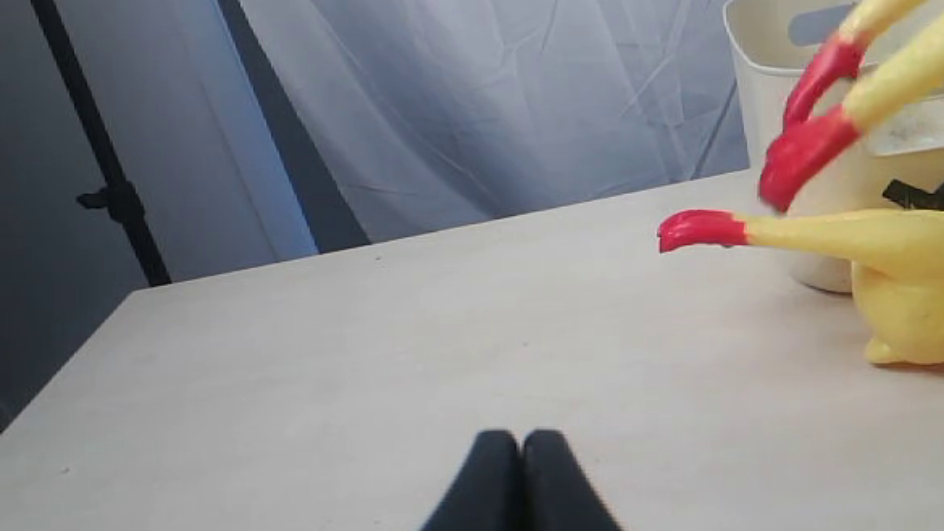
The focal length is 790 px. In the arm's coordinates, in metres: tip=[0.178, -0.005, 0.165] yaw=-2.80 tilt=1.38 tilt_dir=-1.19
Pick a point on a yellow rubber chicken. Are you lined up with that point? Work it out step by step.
Yellow rubber chicken: pixel (941, 278)
Going straight down, the gripper lands: below the picture
Offset right in the picture: about 0.175 m
Offset up in the picture: about 0.237 m
Picture right, in the arm's axes = (cos(yaw), sin(yaw)) = (cos(-2.80), sin(-2.80)) = (-0.942, -0.335)
Picture up, in the arm's axes = (-sin(yaw), cos(yaw)) = (0.335, -0.942)
Move = offset right * picture right + offset up * picture up = 0.175 * (-0.942, -0.335) + 0.237 * (0.335, -0.942) = (-0.085, -0.282) m
Goal = tip + move = (0.178, -0.005) + (-0.085, -0.282) = (0.093, -0.287) m
Distance to move = sqrt((-0.085)^2 + (-0.282)^2) = 0.295 m
Lined up (within 0.02 m)? 0.295 >= 0.02, so no
